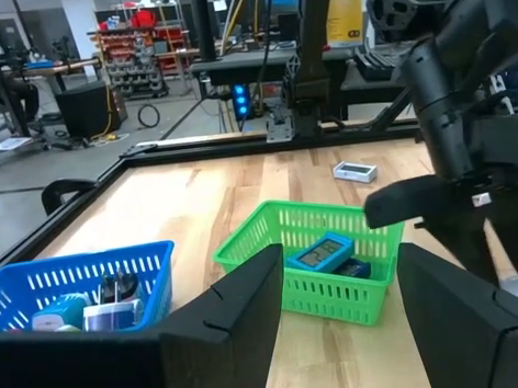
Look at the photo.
Q: If each half of the frame held a separate inventory, which half's inventory, left or right, would be missing the blue tray at pixel x=26, y=284?
[A] left
[B] right
A: [B]
Q: Suppose a fan blew on the blue tray at pixel x=26, y=284 from the side that faces the centre of the picture. Which way would it get pushed, left or right?
[A] left
[B] right
A: [A]
